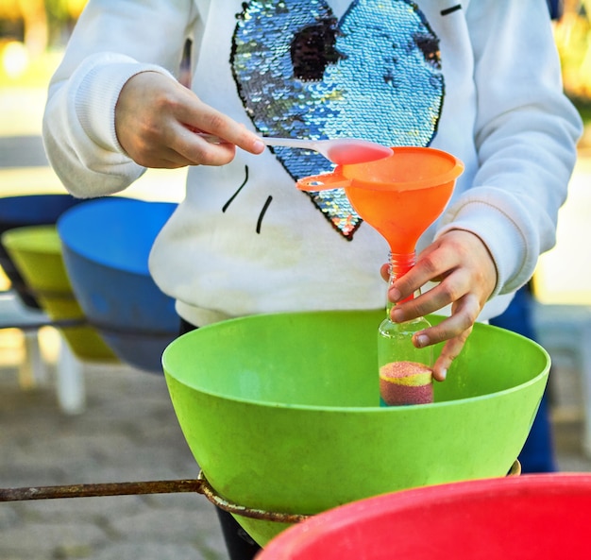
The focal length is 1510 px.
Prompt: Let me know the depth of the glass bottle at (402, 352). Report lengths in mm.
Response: Its depth is about 1114 mm.

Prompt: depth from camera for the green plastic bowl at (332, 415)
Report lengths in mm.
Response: Its depth is about 942 mm.

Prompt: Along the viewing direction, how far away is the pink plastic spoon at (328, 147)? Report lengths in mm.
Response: The pink plastic spoon at (328, 147) sits about 1083 mm away.

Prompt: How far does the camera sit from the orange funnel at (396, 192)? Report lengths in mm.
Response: I'd say 1035 mm.

